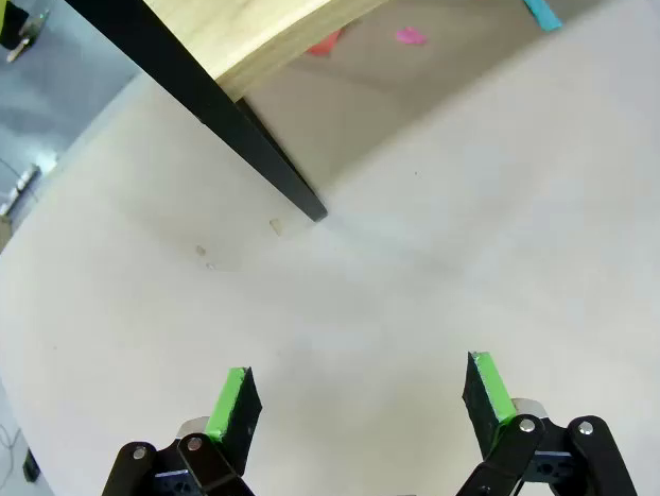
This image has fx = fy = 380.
Q: Measure the straight-line distance from the point at (13, 130) to the point at (349, 229). Use cm. Number only.
A: 250.3
Q: Measure the straight-line distance from the point at (359, 343) to the point at (218, 131). Use cm. Number only.
A: 16.5
Q: Measure the straight-line distance from the point at (491, 194) to the point at (35, 430). Use cm. Number only.
A: 47.0
Q: How far from the camera would you say the point at (349, 229) is? Use cm. Number only.
A: 24.8
Q: Tell me how much more distant the point at (13, 130) is than the point at (35, 430). Use cm. Number only.
A: 139.7
Q: the depth at the point at (218, 131)? Use cm. Number only.
A: 11.5
